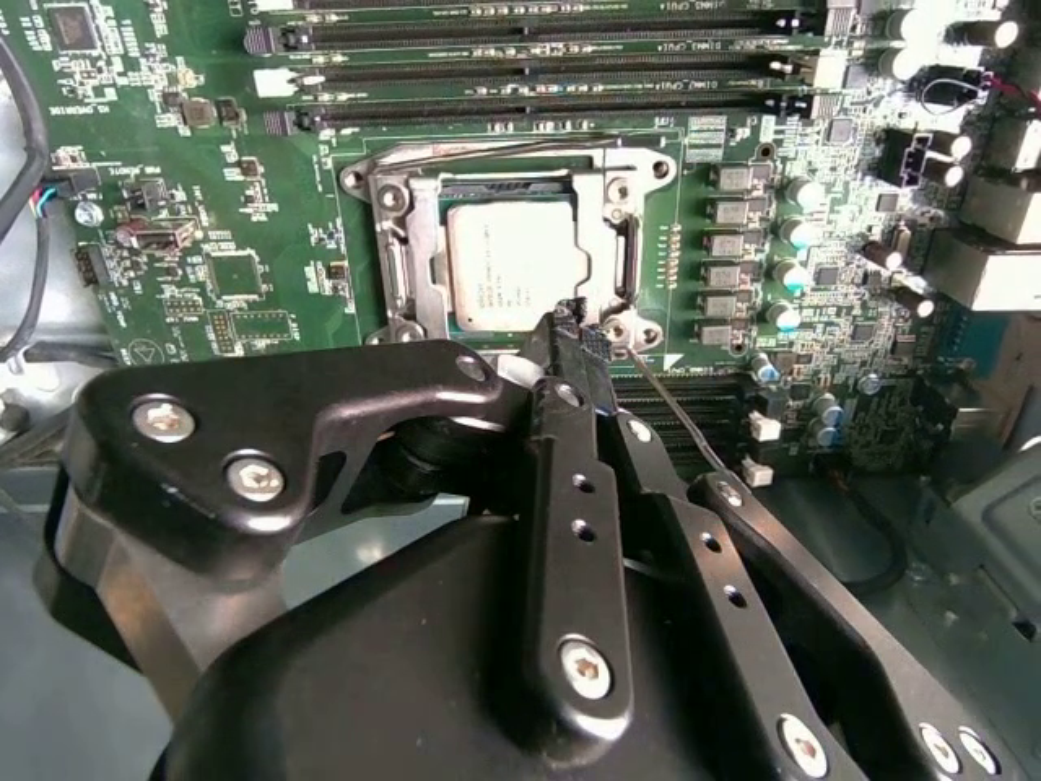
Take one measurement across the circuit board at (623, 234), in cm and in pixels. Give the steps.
Actual size ~ 27.7 cm
Opposite edges: (77, 234), (929, 234)
Size in the image = 929 - 77 = 852 px
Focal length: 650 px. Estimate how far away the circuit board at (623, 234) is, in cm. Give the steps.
Depth = focal length * actual size / size in the image = 650 * 27.7 / 852 = 21.1 cm
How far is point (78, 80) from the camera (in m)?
0.186
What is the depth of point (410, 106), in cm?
18.7
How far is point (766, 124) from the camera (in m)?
0.191
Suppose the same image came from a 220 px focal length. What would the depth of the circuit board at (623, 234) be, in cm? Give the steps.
Depth = focal length * actual size / size in the image = 220 * 27.7 / 852 = 7.2 cm
